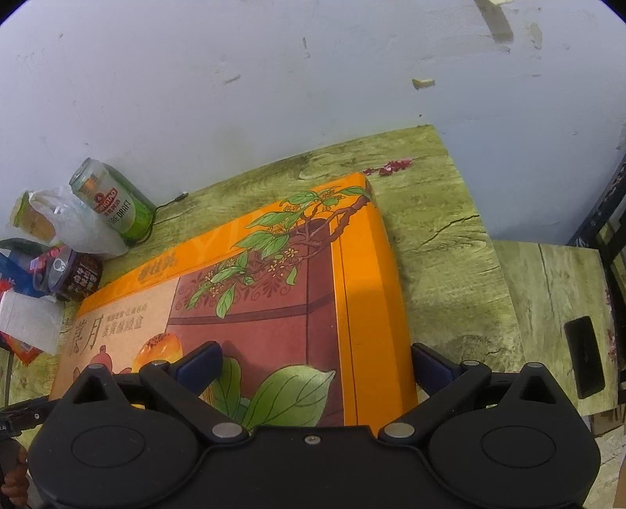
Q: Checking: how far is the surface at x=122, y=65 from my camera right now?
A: 0.236 meters
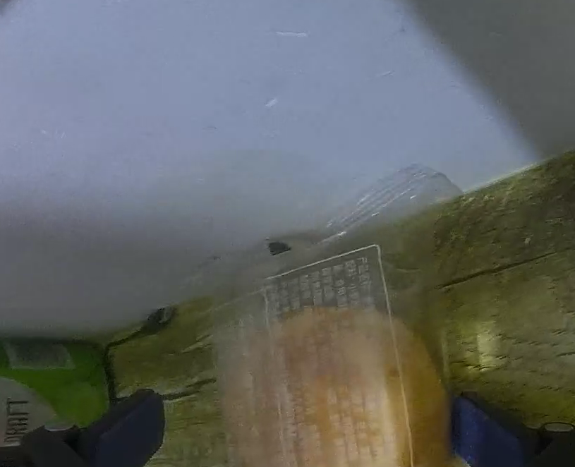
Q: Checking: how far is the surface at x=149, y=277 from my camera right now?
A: 0.216 meters
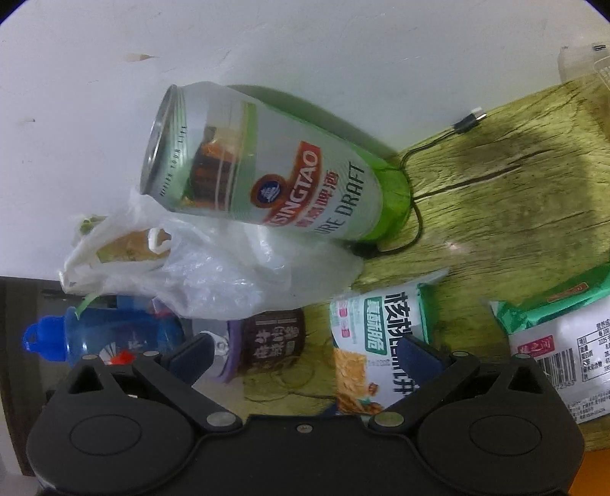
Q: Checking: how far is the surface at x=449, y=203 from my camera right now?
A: 0.171 meters
